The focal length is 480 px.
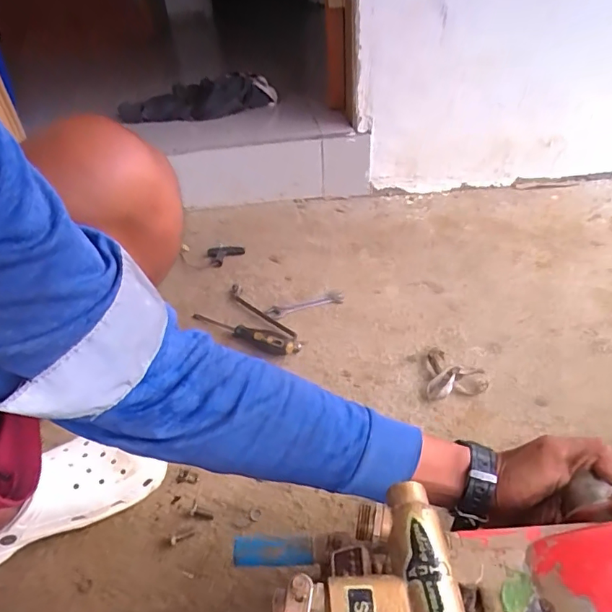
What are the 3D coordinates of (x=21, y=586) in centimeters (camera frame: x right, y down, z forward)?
(-31.2, 30.7, 52.4)

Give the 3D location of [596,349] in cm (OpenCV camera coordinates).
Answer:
(48.1, 7.2, 79.2)

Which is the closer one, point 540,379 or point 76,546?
point 76,546

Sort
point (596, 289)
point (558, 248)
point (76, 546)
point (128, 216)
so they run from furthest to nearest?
point (558, 248) > point (596, 289) > point (76, 546) > point (128, 216)

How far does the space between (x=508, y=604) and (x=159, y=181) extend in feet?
1.17

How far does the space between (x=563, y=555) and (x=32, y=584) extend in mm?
535

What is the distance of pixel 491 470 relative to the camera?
0.39 m

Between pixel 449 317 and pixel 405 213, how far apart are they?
385 mm

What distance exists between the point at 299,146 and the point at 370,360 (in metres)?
0.59

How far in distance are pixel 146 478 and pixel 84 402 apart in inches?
13.50

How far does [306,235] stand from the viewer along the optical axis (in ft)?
3.49

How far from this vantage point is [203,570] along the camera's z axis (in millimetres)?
530

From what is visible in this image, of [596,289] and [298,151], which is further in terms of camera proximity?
[298,151]

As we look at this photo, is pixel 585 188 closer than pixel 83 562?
No

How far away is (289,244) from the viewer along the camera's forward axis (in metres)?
1.04

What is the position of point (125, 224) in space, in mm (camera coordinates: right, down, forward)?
(-132, -60, 348)

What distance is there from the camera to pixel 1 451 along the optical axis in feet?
1.21

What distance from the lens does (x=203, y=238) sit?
1058 millimetres

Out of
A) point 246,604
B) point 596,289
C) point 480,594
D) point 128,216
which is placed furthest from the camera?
point 596,289

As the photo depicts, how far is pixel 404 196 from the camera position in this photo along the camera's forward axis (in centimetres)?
120.5

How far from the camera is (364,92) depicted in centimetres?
109.3

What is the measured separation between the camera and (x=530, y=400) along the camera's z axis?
0.70m

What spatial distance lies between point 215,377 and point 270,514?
29.7cm
